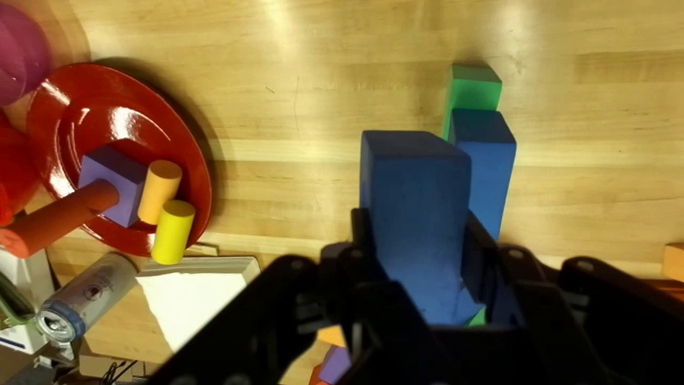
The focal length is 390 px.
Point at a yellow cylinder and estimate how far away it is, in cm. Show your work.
Pixel: (177, 217)
Edge pixels: (165, 264), (181, 200)
Apparent span = √((181 − 165)² + (264 − 200)²) = 66 px
Actual span ≈ 8.2 cm
Depth = focal length × actual span ÷ apparent span = 390 × 8.2 ÷ 66 = 48.5 cm
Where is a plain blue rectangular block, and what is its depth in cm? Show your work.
Pixel: (414, 167)
Edge pixels: (372, 225), (464, 229)
Apparent span = √((464 − 372)² + (229 − 225)²) = 92 px
Actual span ≈ 3.5 cm
Depth = focal length × actual span ÷ apparent span = 390 × 3.5 ÷ 92 = 14.8 cm
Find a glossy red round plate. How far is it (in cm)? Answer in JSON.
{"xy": [96, 108], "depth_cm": 47.1}
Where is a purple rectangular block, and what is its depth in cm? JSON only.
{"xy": [108, 164], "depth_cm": 46.7}
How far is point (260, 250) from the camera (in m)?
0.516
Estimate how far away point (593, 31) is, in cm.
33.0
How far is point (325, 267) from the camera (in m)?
0.125
